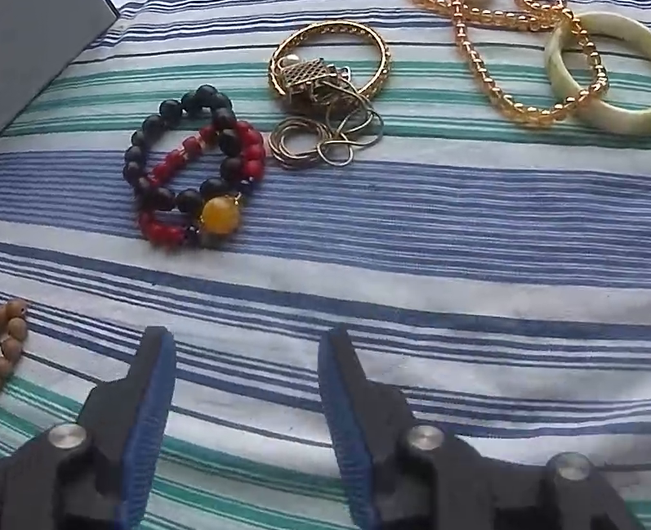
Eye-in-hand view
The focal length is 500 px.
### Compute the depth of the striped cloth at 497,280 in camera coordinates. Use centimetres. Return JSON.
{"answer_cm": 19.6}

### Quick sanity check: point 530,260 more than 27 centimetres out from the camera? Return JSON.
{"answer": false}

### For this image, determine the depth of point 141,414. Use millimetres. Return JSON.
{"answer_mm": 84}

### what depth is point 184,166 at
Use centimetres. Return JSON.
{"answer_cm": 25.3}

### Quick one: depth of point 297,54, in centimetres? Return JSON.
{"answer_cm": 26.7}

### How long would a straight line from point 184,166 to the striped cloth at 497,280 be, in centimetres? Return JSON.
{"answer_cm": 16.6}

